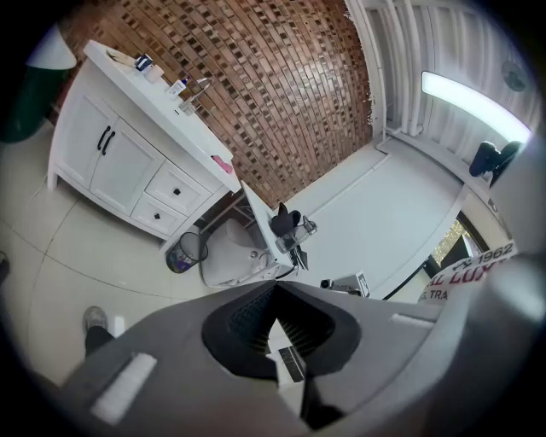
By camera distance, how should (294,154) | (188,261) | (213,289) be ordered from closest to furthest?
(188,261) → (213,289) → (294,154)

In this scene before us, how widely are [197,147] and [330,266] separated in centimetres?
160.9

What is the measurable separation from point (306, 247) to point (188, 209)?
1329mm

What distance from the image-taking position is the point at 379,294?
1048mm

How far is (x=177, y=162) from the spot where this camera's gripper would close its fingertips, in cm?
69.3

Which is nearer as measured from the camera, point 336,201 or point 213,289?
point 213,289

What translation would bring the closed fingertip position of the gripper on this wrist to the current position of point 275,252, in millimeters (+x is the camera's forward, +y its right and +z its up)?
(753, -14, -188)

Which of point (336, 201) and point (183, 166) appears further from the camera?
point (336, 201)

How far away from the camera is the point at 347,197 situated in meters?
1.58

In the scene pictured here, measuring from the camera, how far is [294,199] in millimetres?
1850

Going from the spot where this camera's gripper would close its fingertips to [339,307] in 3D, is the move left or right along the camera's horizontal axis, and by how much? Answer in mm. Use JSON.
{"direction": "right", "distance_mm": 28}

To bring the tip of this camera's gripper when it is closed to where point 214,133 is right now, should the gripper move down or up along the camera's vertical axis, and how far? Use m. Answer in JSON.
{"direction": "up", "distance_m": 0.733}

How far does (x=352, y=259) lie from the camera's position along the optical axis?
4.297 feet

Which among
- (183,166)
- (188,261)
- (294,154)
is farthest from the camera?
(294,154)

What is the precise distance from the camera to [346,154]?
5.617ft

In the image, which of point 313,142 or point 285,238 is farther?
point 313,142

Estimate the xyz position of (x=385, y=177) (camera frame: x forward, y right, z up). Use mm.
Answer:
(1433, 1526, 550)

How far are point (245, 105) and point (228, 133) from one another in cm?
27.0

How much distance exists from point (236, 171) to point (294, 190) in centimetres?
87.4

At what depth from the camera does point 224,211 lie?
4.551ft

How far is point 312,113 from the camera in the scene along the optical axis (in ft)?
3.54

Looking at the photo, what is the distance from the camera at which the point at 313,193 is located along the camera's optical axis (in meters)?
1.78

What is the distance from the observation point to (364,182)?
5.071 feet

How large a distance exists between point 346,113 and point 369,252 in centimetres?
169.0

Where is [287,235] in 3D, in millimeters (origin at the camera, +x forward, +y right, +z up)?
(951, 84, -135)

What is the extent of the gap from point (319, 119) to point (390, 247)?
164.6 centimetres

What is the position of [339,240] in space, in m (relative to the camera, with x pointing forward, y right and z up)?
(1.440, 0.771, -0.278)
